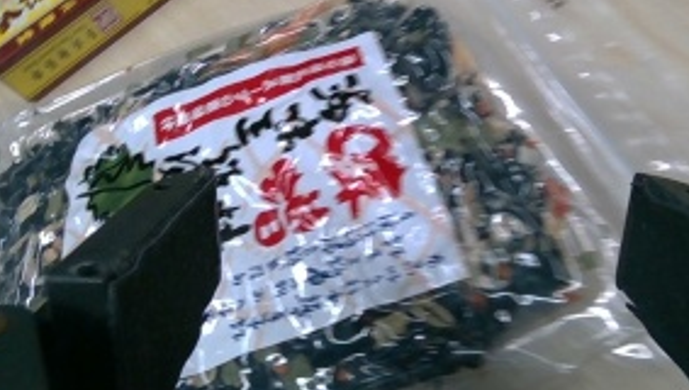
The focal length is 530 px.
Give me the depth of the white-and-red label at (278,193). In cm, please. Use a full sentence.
The z-distance from the camera to the white-and-red label at (278,193) is 16.0 cm.
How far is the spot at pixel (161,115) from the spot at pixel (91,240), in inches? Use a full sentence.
The estimated distance from the spot at pixel (91,240) to the spot at pixel (161,115) is 5.0 in.
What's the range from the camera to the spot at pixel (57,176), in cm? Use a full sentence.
The camera sees the spot at pixel (57,176) at a depth of 19.3 cm.
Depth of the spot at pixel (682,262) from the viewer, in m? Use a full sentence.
The spot at pixel (682,262) has a depth from the camera of 0.078 m.
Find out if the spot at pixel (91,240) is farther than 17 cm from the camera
No.
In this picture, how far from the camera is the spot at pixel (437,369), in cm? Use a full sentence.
The estimated depth of the spot at pixel (437,369) from the camera is 12.9 cm.
